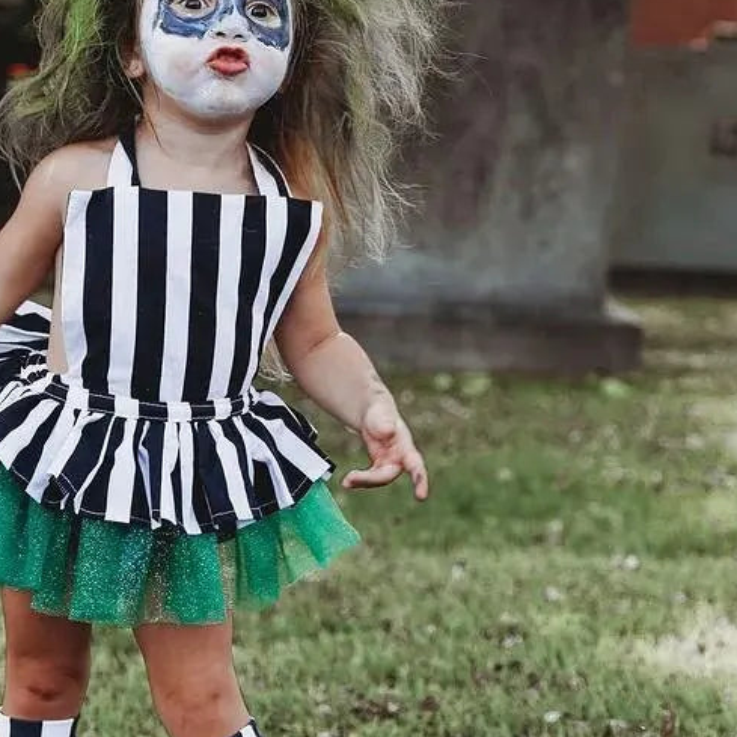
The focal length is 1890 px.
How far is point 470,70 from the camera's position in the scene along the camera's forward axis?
27.3 ft

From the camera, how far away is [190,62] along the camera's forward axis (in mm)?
2707

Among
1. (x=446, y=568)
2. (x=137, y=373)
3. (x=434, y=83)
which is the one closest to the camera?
(x=137, y=373)

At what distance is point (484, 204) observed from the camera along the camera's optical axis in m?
8.46

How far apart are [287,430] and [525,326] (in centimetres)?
562

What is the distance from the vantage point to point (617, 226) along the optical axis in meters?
12.6

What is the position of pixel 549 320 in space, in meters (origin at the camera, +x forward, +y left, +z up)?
(8.39, -0.80, 0.21)

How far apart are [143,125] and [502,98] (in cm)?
567

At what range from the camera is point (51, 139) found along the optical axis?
298 centimetres

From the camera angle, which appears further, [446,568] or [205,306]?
[446,568]

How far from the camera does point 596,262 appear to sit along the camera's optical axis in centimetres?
851

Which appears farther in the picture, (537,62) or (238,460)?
(537,62)

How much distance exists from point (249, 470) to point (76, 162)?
52 cm

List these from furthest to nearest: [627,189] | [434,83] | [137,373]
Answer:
[627,189] > [434,83] > [137,373]

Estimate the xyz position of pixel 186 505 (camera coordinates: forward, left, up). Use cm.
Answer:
(268, 26, -19)

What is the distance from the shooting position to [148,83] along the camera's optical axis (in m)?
2.84

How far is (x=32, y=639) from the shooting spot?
2.86 m

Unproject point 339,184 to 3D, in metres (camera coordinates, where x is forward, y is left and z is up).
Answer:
(3.10, 0.05, 0.30)

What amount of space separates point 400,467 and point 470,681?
53.2 inches

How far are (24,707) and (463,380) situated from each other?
5.35 metres

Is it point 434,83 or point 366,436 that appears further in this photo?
point 434,83

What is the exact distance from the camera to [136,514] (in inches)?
105

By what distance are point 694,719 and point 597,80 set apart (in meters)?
5.04
